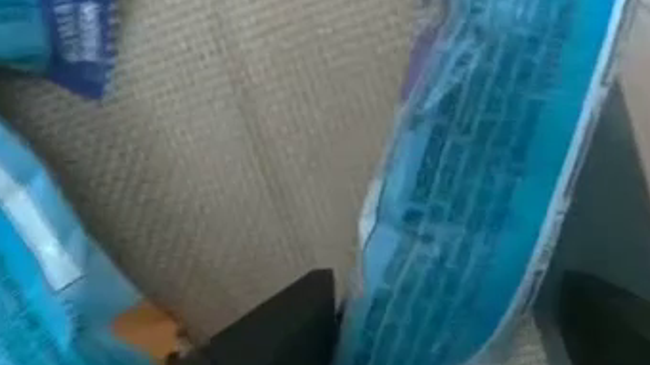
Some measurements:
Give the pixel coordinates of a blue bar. (x=501, y=146)
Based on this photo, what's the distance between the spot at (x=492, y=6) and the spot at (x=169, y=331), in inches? My estimate is 3.2 inches.
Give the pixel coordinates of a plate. I can't see the plate here.
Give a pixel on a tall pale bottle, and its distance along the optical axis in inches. I don't see the tall pale bottle anywhere in the frame.
